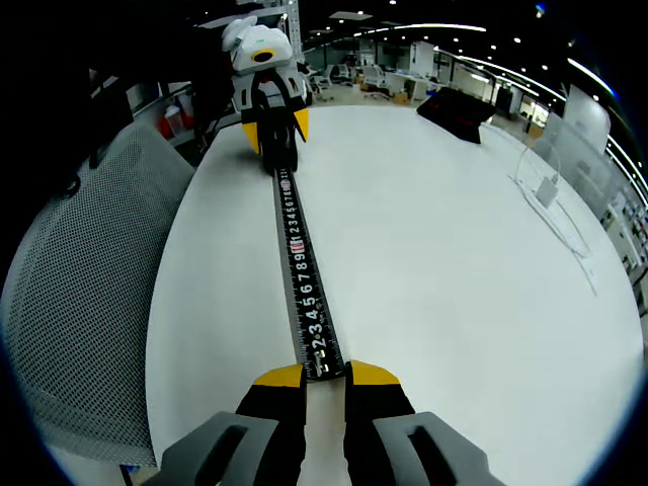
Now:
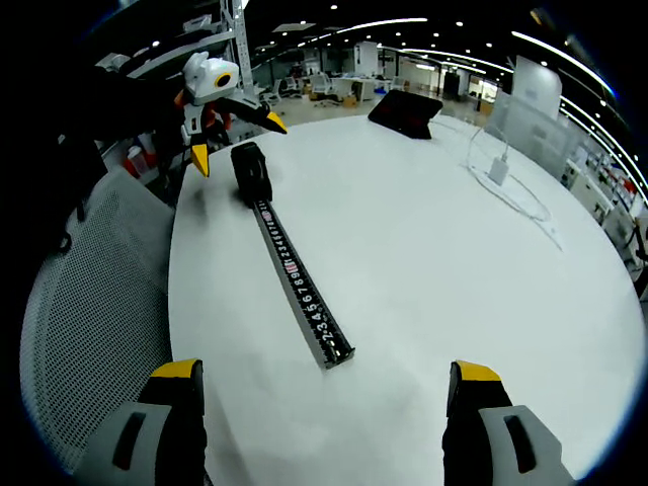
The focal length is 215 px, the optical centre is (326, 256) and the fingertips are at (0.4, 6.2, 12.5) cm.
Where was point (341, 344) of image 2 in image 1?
[333, 358]
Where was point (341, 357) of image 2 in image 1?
[329, 376]
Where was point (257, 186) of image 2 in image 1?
[281, 153]
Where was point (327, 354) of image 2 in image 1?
[311, 366]
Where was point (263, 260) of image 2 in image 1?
[269, 234]
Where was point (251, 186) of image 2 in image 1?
[275, 152]
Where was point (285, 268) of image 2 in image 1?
[289, 247]
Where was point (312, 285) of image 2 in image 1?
[316, 272]
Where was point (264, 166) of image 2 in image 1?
[292, 132]
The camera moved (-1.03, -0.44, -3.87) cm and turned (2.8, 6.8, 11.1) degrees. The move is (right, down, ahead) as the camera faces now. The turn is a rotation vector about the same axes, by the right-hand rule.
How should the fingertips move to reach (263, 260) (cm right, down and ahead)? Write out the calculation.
Same point in image 1: (269, 234)
Lens distortion: small
Without the rotation = (269, 234) rotated by (-2.8, -6.8, -11.1) degrees = (239, 258)
Disparity in x = 239 − 263 = -24 px
Pixels from centre = 239 − 326 = -87 px
Depth = (focal length × move right − pixels from centre × move ahead) / disparity = (215 × (-1.03) − (-87) × (-3.87)) / (-24) = (-221.45 − 336.69) / (-24) = -558.14 / (-24) = 23.3 cm
Right of the camera ≈ -7.0 cm
Down from the camera ≈ 0.5 cm
Offset = (right, down, depth) − fingertips = (-7.0, 0.5, 23.3) − (0.4, 6.2, 12.5) = (-7.4, -5.7, 10.8) cm
Between the fingers? no
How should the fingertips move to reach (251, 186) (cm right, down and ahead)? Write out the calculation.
Same point in image 1: (275, 152)
Lens distortion: small
Without the rotation = (275, 152) rotated by (-2.8, -6.8, -11.1) degrees = (230, 175)
Disparity in x = 230 − 251 = -21 px
Pixels from centre = 230 − 326 = -96 px
Depth = (focal length × move right − pixels from centre × move ahead) / disparity = (215 × (-1.03) − (-96) × (-3.87)) / (-21) = (-221.45 − 371.52) / (-21) = -592.97 / (-21) = 28.2 cm
Right of the camera ≈ -10.7 cm
Down from the camera ≈ -10.0 cm
Offset = (right, down, depth) − fingertips = (-10.7, -10.0, 28.2) − (0.4, 6.2, 12.5) = (-11.1, -16.2, 15.7) cm
Between the fingers? no
